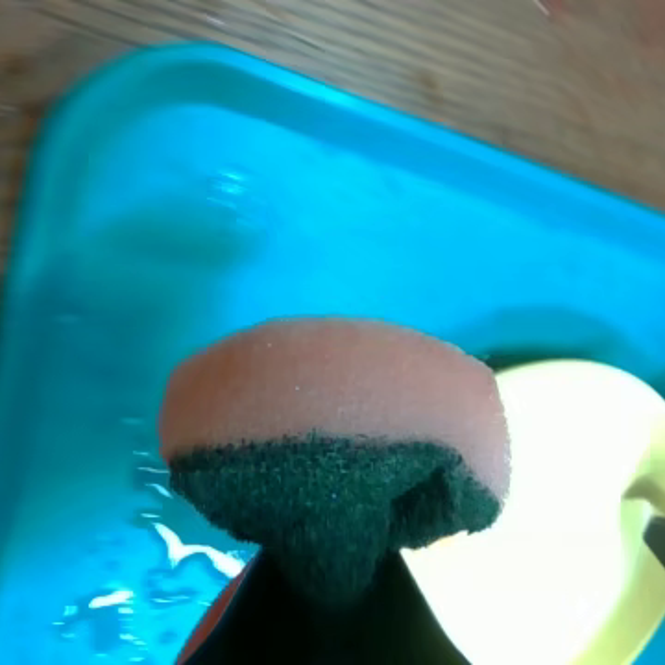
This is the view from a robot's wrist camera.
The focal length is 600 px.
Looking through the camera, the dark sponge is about 3 inches away.
